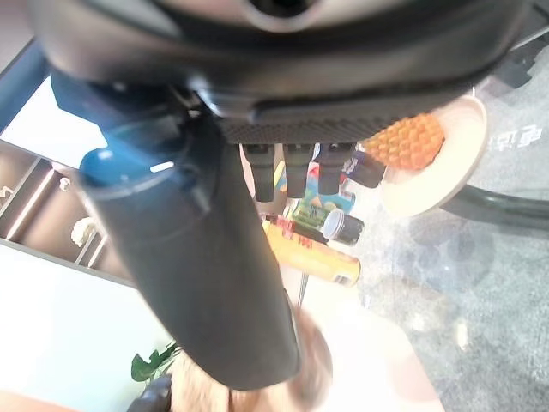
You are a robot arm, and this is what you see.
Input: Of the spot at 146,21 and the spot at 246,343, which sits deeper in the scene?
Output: Probably the spot at 246,343.
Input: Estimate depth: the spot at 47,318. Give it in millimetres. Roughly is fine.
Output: Its depth is about 1215 mm.
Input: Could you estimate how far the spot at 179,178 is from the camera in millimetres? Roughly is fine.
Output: 52 mm from the camera.
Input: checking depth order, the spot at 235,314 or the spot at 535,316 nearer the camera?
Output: That would be the spot at 235,314.
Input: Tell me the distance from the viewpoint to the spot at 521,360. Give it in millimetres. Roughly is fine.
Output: About 413 mm.
